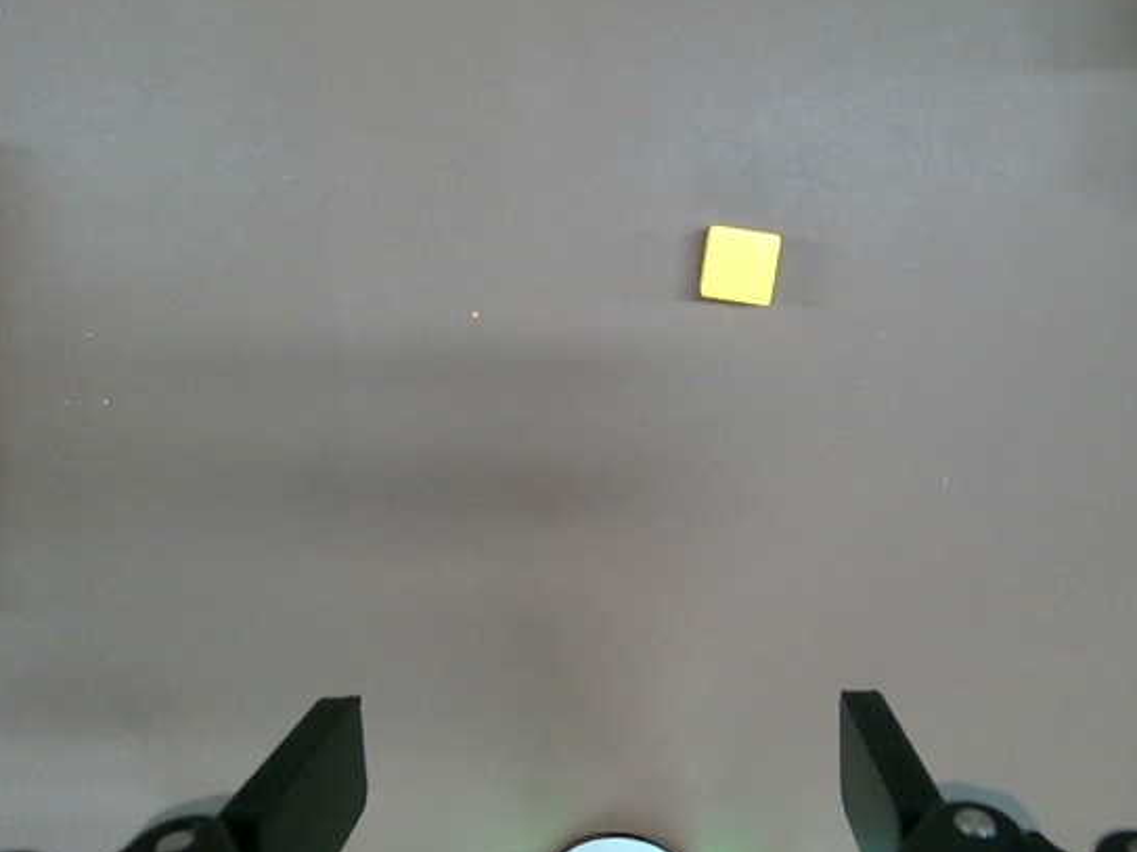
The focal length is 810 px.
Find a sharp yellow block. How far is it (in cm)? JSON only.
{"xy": [742, 258], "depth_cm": 56.3}
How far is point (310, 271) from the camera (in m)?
0.623
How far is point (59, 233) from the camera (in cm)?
62.4
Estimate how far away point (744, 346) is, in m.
0.623
